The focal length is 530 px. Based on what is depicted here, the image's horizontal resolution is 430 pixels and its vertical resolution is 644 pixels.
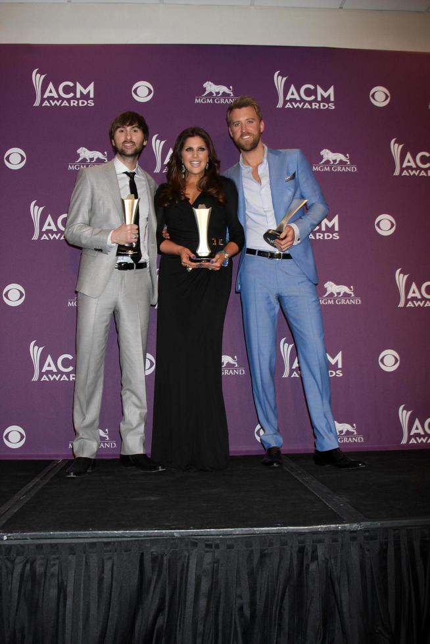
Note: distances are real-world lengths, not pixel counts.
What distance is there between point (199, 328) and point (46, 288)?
1.25 meters

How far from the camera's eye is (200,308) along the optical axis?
9.55 ft

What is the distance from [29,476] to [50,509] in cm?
75

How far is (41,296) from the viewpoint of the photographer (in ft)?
11.6

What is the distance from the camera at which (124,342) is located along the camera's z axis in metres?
2.89

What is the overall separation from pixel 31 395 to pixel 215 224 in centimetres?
169

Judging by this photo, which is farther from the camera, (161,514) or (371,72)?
(371,72)

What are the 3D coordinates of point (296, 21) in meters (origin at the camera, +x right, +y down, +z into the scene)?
(0.60, -2.19, 3.83)

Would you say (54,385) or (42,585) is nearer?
(42,585)

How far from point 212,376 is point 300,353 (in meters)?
0.54

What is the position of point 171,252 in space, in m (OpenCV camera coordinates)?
(-0.24, -0.38, 2.88)

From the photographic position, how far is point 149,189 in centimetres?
301

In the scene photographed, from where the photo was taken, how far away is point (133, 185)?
2887 millimetres

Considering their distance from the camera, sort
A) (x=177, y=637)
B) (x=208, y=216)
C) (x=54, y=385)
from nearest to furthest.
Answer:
(x=177, y=637) < (x=208, y=216) < (x=54, y=385)

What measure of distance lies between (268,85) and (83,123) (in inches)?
51.8

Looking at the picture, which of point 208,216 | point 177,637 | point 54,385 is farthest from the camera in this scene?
point 54,385

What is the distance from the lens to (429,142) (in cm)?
379

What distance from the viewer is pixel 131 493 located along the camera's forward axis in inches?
91.4

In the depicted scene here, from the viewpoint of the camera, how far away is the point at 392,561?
1.89 metres

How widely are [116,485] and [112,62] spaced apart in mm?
2817

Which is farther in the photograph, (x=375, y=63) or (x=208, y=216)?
(x=375, y=63)

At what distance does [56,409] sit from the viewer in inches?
137

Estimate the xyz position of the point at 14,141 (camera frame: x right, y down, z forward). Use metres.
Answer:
(-1.37, -1.23, 3.58)
